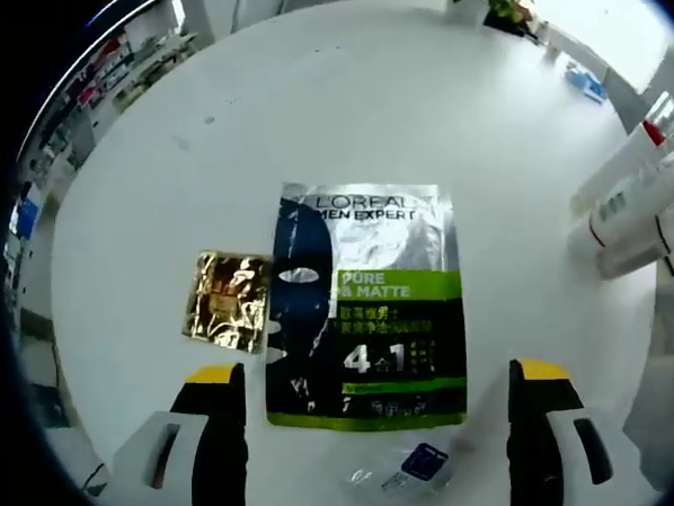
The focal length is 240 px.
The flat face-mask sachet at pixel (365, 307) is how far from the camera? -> 13.4 centimeters.
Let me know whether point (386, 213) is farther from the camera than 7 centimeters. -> Yes.
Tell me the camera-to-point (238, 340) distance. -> 13.5 centimeters.
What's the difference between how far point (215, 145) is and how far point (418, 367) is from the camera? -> 8.9 centimeters.
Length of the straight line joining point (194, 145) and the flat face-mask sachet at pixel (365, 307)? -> 24.9 centimeters.
